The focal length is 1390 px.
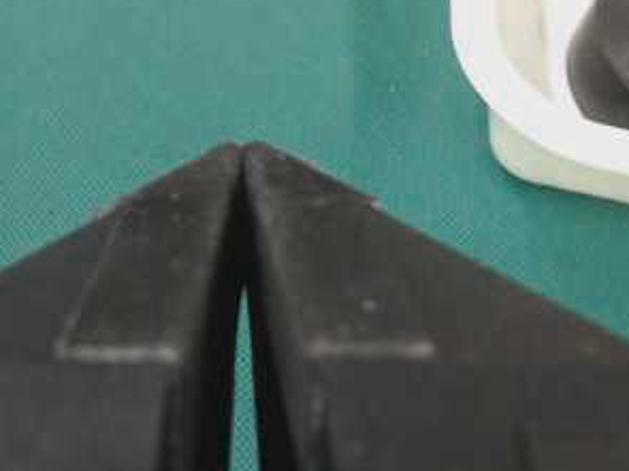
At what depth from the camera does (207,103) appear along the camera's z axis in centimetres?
32.3

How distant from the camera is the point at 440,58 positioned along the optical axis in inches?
13.69

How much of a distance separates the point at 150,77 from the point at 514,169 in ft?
0.287

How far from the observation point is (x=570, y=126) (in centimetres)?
29.5

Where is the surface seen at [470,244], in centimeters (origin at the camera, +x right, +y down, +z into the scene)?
(3.5, 0.2, 31.4)

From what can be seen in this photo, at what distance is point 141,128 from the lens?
12.35 inches

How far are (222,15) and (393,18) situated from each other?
1.75 inches

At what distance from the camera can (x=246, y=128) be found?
32.0 centimetres

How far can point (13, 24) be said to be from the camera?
32.7cm

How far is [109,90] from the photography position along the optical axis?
0.319 metres

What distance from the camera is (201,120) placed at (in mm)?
319

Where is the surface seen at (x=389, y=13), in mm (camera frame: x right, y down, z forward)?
(19, -57, 354)

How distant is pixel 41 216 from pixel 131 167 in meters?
0.025

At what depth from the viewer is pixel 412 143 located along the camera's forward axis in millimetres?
328

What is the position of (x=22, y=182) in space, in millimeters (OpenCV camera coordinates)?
(-63, -11, 298)
